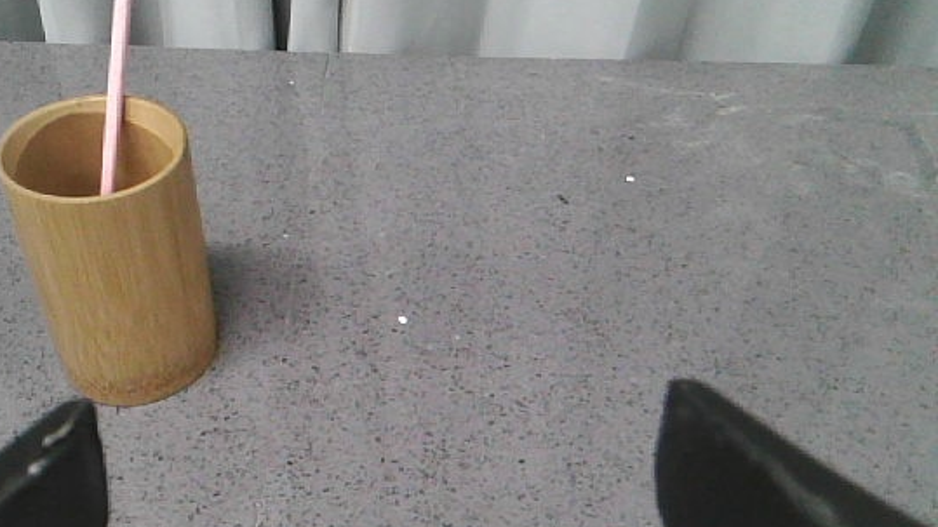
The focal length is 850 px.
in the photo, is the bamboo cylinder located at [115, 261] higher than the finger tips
yes
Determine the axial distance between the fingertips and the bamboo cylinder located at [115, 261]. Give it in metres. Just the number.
0.228
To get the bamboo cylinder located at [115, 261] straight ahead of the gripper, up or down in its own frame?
down
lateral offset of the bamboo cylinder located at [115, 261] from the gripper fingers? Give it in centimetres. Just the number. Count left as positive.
+11.2
